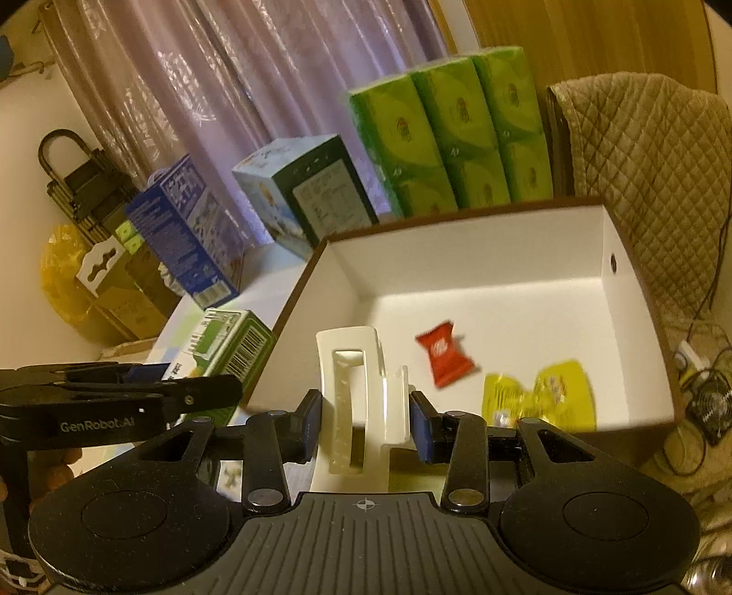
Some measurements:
Query: is the spot at pixel <274, 132> closer than 0.5 meters to the camera
Reply YES or NO.
Result: NO.
Query: Give the depth of the spot at pixel <304, 43> relative to the camera.
Result: Roughly 1.023 meters.
Query: Guess how far the spot at pixel <400, 185> is from the lens.
Result: Roughly 0.424 meters.
Query: Next: the spot at pixel <271, 138> or the spot at pixel <535, 156>, which is closer to the camera?
Result: The spot at pixel <535, 156>.
Query: Which object has the greater depth, the spot at pixel <366, 39> or the spot at pixel <111, 370>?
Result: The spot at pixel <366, 39>.
